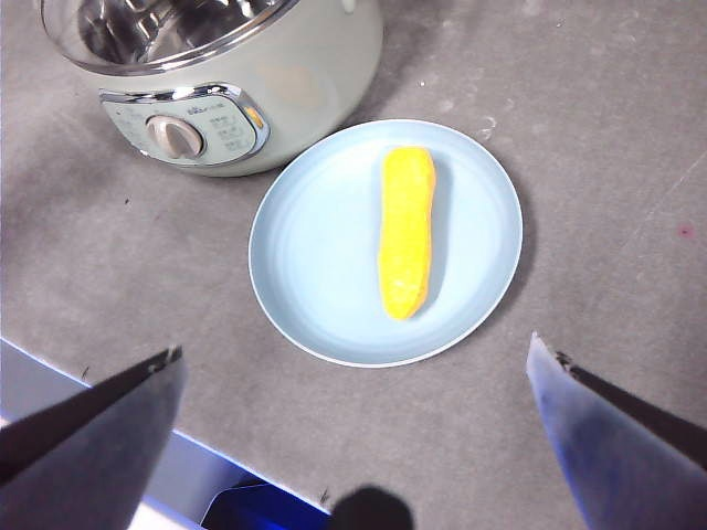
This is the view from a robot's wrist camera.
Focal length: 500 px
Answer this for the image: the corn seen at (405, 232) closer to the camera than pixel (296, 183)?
yes
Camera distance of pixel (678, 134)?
about 36.3 cm
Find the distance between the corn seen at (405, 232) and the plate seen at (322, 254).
about 7.7 cm
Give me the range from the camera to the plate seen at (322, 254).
about 38.5 cm
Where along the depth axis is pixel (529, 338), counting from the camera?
about 32.7 cm
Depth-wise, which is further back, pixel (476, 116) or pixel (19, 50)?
pixel (19, 50)
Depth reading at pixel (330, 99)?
about 38.7 cm
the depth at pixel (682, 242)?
about 33.1 cm
